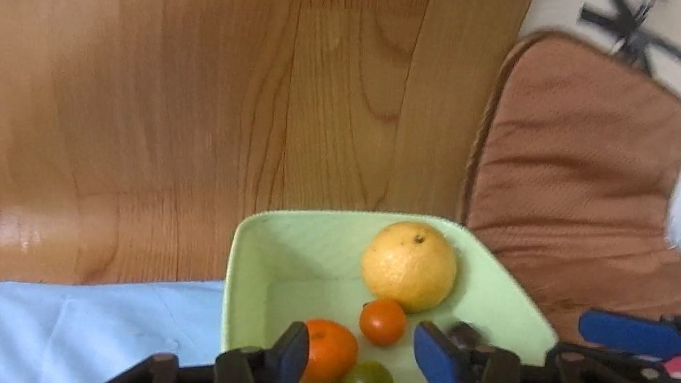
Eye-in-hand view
Judging by the image, how wide do you think the lemon is?
Close to 6.3 cm.

Can you tell how far the lemon is from the camera?
Approximately 25.2 cm.

How far away does the pale green plastic bowl sit from the point where this was shot?
Around 29.0 cm.

How far are the pale green plastic bowl at (294, 266) and the lemon at (409, 260) from each other?
About 9.0 cm.

distance camera the orange at (332, 355)
Estimated at 20.2 cm.

